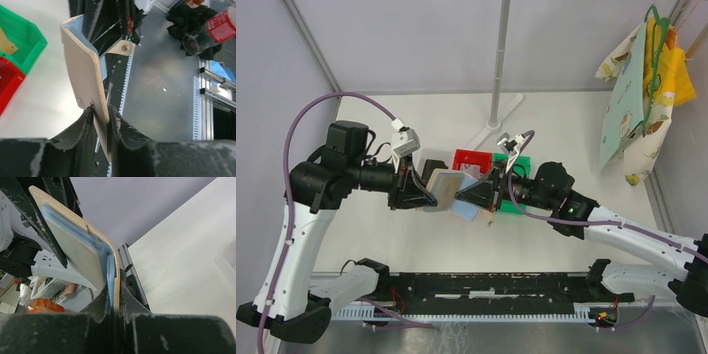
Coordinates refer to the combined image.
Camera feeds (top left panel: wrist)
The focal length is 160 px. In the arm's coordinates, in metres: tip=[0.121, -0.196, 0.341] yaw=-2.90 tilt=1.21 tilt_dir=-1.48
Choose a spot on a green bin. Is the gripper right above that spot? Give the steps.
Green bin: at (32, 40)
Where the gripper would land: (59, 128)
Gap right in the image ~ -0.099 m
Gap up in the image ~ 0.246 m
Image right, in the arm's axes = (cos(yaw), sin(yaw)) = (cos(-2.90), sin(-2.90)) = (-0.971, -0.239)
Image up, in the arm's axes = (-sin(yaw), cos(yaw)) = (0.239, -0.971)
Move = gap right * image right + gap up * image up = -0.099 * (-0.971, -0.239) + 0.246 * (0.239, -0.971) = (0.155, -0.215) m
Goal = tip + move = (0.121, -0.196) + (0.155, -0.215) = (0.276, -0.411) m
Length of the move = sqrt(0.155**2 + (-0.215)**2) = 0.265 m
Lined up (within 0.02 m)? 0.265 >= 0.02, so no
